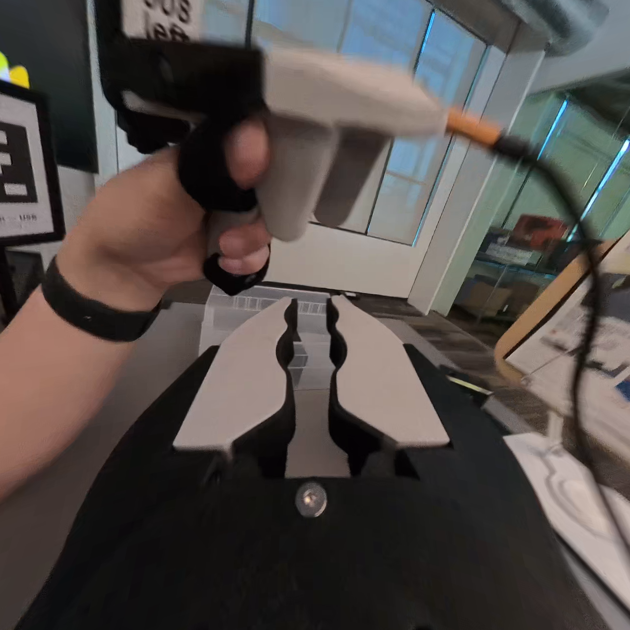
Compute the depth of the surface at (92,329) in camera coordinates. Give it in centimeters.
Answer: 16.4 cm.
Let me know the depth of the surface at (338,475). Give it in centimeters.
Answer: 32.8 cm.
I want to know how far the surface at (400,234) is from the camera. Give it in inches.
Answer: 130.5 in.
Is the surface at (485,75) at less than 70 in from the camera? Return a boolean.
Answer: False
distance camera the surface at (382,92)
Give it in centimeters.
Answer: 7.4 cm.
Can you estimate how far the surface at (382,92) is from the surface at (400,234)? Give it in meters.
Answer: 3.536 m.
